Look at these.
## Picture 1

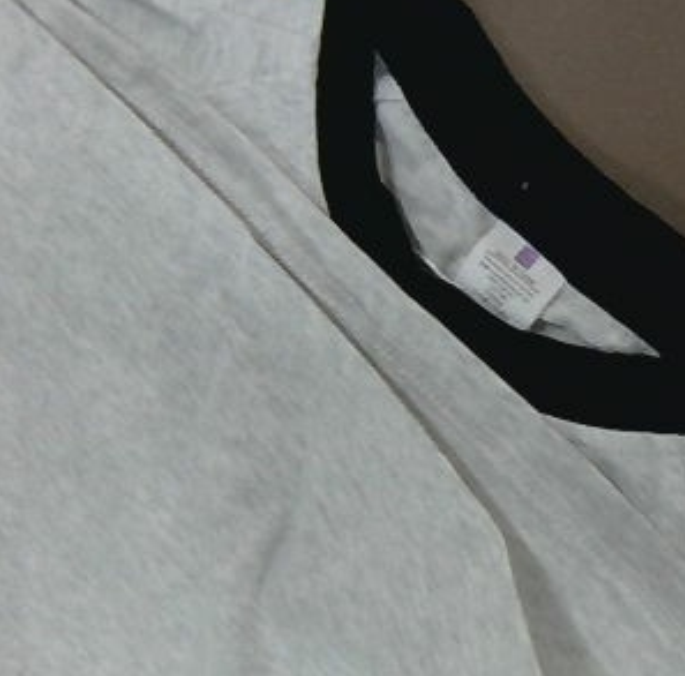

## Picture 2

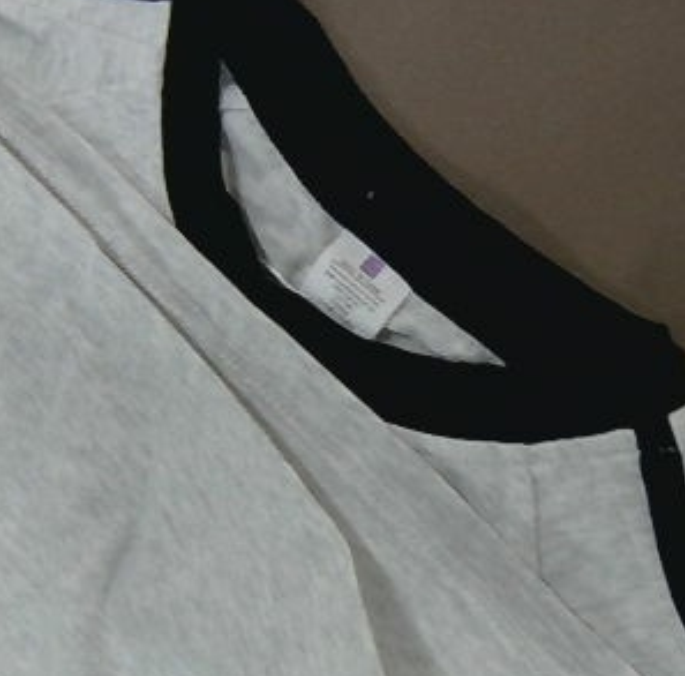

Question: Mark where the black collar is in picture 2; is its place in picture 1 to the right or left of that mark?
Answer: right

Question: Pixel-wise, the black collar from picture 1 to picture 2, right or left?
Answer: left

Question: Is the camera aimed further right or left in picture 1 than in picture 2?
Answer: left

